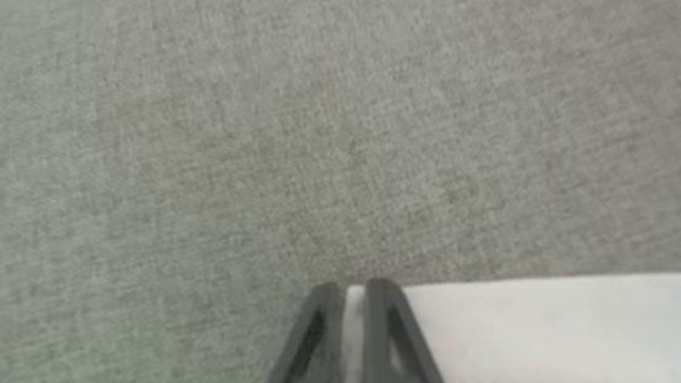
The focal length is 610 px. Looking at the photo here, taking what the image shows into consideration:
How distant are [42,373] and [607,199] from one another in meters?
0.090

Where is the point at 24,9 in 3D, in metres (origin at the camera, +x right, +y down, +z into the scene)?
(-0.062, -0.035, 0.123)

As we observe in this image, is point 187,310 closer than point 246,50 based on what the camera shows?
Yes

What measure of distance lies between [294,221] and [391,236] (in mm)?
15

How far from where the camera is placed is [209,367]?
0.276 ft

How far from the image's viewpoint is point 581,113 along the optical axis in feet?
0.329

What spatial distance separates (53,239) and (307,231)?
0.041 metres

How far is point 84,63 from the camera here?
114 mm

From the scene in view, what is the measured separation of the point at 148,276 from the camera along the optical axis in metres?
0.091

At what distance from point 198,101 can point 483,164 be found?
49 millimetres

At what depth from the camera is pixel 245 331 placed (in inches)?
3.38

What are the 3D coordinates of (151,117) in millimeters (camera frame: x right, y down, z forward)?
(-32, -12, 106)

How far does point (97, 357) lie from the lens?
87mm

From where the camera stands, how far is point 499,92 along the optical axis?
0.103 meters

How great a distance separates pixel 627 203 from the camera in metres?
0.093

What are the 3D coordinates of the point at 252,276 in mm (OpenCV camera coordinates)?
(-13, 13, 90)

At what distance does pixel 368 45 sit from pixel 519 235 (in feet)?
0.137

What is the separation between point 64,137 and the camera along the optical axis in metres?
0.106

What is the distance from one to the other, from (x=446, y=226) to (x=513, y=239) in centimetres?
1.1
